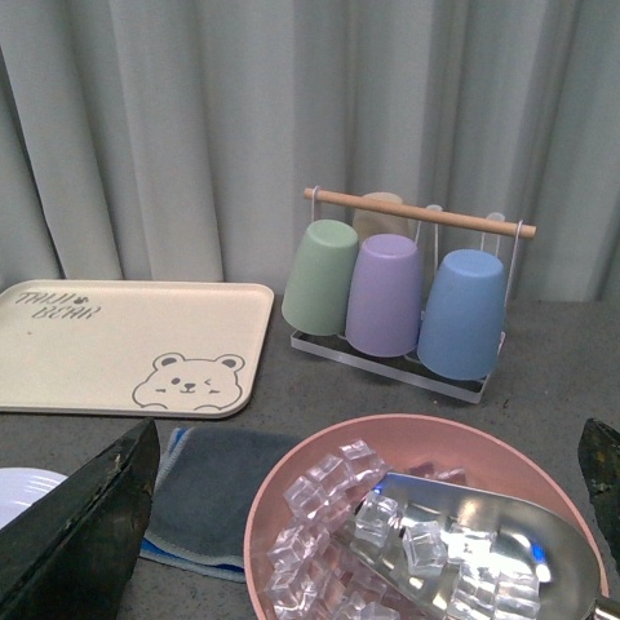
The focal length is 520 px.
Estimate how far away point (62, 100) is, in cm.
59.1
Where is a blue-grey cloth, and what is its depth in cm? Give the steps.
Location: (216, 465)
Edges: (197, 571), (235, 428)
Apparent span = √((235 - 197)² + (571 - 428)²) = 148 px
True span ≈ 12.9 cm
Depth = focal length × true span / apparent span = 520 × 12.9 / 148 = 45.3 cm
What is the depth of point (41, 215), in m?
0.696
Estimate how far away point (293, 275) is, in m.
0.545
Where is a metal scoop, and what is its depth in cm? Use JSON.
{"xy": [535, 541], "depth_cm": 29.4}
